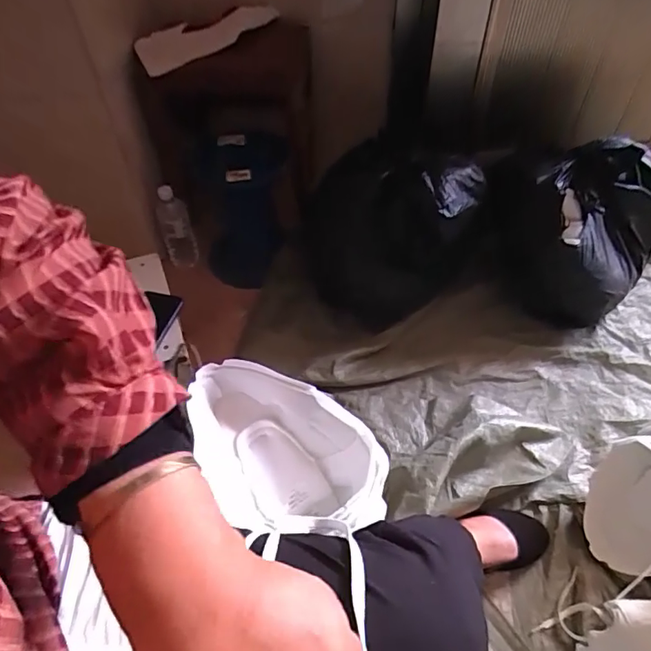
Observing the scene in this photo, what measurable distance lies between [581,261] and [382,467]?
655 millimetres

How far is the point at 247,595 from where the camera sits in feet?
0.748

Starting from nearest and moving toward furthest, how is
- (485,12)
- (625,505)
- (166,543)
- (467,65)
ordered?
(166,543) < (625,505) < (485,12) < (467,65)

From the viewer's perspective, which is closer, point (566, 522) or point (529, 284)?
point (566, 522)

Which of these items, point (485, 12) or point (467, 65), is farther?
point (467, 65)

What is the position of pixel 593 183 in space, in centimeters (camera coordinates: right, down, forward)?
(52.8, -28.0, 96.1)

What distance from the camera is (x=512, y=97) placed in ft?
3.812

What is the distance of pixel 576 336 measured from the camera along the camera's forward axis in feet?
3.384

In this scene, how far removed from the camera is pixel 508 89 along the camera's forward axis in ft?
3.856

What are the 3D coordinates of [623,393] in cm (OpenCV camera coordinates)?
(58.5, 13.3, 95.8)

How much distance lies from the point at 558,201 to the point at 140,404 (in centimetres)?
93.6

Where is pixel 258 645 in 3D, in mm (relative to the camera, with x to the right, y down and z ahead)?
(-30, 141, 214)

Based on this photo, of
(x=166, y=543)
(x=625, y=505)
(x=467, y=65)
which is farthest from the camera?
(x=467, y=65)

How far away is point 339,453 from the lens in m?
0.563

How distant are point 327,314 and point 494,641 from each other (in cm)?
66.2

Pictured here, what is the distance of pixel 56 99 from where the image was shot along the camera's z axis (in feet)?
3.233

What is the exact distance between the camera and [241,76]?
101.6 cm

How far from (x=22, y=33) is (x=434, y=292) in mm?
931

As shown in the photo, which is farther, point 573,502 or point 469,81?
point 469,81

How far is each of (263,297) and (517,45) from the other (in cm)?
83.9

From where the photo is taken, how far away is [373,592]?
12.58 inches

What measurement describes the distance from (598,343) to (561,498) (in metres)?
0.367

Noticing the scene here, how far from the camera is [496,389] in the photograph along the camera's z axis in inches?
37.44
